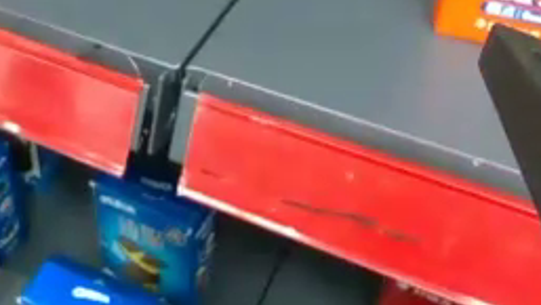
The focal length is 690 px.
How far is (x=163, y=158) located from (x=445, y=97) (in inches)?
4.44

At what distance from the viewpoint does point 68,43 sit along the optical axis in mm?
277

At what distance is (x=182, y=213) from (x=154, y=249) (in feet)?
0.190

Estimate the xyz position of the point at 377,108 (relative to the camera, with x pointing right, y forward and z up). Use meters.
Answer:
(0.038, 0.258, 0.017)

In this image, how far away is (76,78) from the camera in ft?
0.899

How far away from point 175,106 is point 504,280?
133mm

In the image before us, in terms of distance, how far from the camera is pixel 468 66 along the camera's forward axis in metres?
0.281

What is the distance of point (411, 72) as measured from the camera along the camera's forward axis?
10.87 inches

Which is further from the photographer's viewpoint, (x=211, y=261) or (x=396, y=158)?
(x=211, y=261)

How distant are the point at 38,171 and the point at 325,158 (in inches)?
20.78

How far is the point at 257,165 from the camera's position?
0.263 meters

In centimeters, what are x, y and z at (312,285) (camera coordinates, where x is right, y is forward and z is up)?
(3.7, 69.1, -12.5)

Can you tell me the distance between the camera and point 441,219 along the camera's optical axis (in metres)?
0.250

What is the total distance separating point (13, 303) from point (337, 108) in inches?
19.45

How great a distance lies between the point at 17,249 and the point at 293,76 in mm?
503

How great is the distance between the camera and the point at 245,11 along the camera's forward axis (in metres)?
0.298

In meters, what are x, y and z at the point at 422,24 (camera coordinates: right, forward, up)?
(0.064, 0.301, 0.055)

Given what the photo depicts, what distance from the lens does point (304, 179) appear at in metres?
0.260

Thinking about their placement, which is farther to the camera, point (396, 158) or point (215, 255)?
point (215, 255)

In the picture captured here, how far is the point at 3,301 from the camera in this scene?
642 mm
